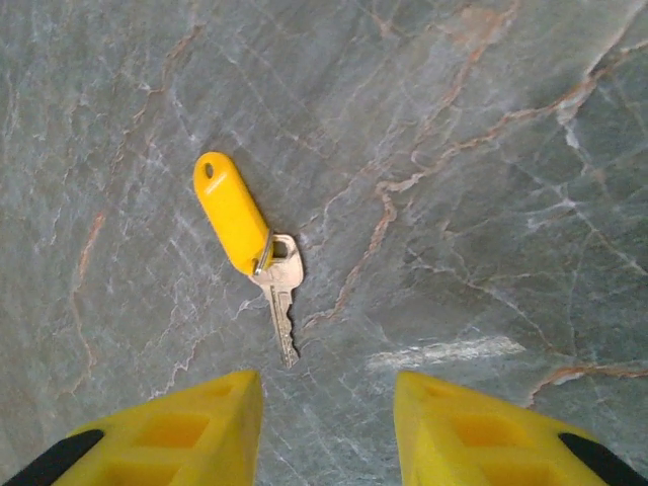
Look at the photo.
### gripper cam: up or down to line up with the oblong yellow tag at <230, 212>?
Up

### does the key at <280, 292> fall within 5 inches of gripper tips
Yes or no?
Yes

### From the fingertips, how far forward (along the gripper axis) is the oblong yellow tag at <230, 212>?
Roughly 2.5 inches

